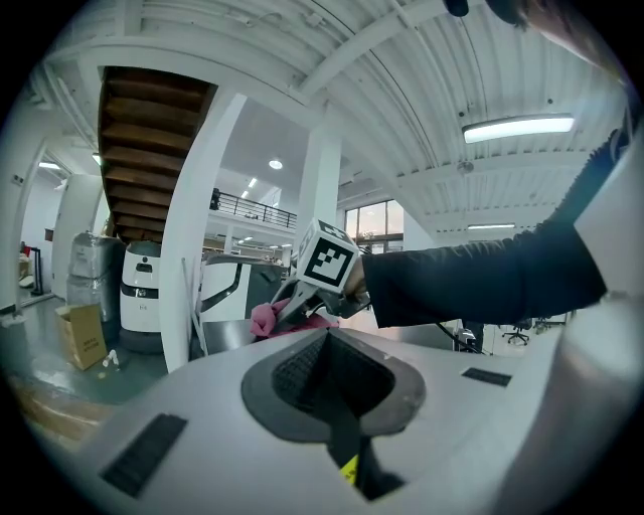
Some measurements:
### Measured from the camera, is the cloth at <264, 318> farther than point <419, 195>? Answer yes or no.
No

### In terms of distance from the camera, by what margin does point <387, 183> exceed point <235, 302>?
It's 40.3 inches farther away.

### Which is farther from the spot the photo was taken from, point <430, 168> or point <210, 292>?
Point <430, 168> is further away.

### Say the depth of point <225, 313>.
Approximately 41.2 inches.

